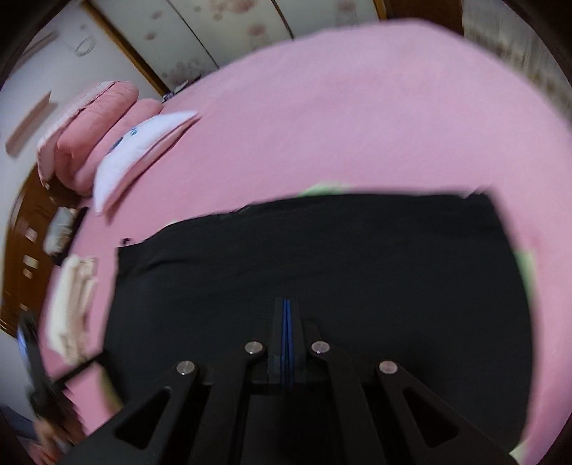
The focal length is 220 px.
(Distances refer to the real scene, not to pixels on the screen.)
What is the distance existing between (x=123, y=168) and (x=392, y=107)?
680 mm

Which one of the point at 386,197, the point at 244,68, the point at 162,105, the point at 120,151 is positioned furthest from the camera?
the point at 162,105

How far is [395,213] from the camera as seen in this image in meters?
0.180

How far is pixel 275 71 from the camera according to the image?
1.789 feet

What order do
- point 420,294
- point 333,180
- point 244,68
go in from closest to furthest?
point 420,294, point 333,180, point 244,68

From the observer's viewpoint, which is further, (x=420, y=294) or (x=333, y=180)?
(x=333, y=180)

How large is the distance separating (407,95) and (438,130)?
4.50 inches

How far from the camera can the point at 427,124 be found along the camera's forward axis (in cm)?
23.1

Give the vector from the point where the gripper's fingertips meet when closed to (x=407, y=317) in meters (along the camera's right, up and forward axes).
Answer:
(0.086, -0.015, 0.006)

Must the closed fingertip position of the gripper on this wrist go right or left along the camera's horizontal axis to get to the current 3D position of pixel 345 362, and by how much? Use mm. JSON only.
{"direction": "right", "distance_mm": 20}

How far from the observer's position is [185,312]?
0.207 meters

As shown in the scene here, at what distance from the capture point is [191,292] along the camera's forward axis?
216mm

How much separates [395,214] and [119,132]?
124.8 cm

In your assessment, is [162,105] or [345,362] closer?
[345,362]

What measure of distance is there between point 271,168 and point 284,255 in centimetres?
16.3

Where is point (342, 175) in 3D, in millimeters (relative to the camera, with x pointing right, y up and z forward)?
(68, 84, 249)

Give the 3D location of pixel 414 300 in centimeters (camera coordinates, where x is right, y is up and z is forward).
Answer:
(9.5, -4.1, 13.9)

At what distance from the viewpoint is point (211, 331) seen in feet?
0.608

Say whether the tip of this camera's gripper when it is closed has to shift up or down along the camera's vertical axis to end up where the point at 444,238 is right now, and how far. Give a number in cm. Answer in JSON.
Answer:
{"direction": "up", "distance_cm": 4.3}

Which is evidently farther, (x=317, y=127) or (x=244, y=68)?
(x=244, y=68)

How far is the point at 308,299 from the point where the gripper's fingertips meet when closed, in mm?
44

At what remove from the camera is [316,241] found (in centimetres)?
19.5

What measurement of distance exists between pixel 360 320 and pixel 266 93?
553 millimetres

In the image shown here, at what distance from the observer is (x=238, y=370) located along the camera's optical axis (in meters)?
0.067

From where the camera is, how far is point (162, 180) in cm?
45.1

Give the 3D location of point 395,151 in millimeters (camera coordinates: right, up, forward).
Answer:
(137, 117, 233)

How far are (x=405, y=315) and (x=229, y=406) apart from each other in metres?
0.134
